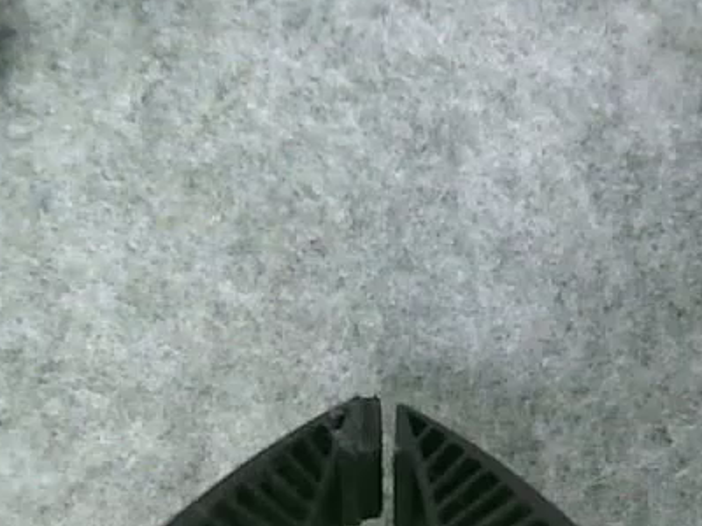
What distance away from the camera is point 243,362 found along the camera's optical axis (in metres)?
0.14

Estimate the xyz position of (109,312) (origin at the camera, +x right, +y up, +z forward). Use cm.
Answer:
(-4.1, -0.9, 14.0)

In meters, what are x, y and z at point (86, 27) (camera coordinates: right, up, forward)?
(-0.045, 0.041, 0.146)

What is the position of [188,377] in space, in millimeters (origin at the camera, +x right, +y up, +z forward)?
(-27, -20, 138)

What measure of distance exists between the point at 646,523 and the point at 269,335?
7.4 centimetres

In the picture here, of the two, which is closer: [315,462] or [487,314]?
[315,462]

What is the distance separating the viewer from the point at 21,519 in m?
0.14

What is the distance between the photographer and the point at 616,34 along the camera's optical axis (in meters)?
0.14

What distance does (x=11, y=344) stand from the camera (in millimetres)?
139

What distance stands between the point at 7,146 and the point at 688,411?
5.02 inches

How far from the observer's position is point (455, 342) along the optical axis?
0.14 meters

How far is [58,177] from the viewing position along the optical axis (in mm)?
143

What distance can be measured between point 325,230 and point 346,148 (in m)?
0.01

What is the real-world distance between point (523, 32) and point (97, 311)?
0.09 metres

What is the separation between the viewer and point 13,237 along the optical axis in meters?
0.14

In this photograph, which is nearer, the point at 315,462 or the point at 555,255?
the point at 315,462

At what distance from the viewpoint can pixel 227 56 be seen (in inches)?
5.72

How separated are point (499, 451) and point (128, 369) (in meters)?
0.07

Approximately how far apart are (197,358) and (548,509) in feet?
0.22

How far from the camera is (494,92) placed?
0.14 metres
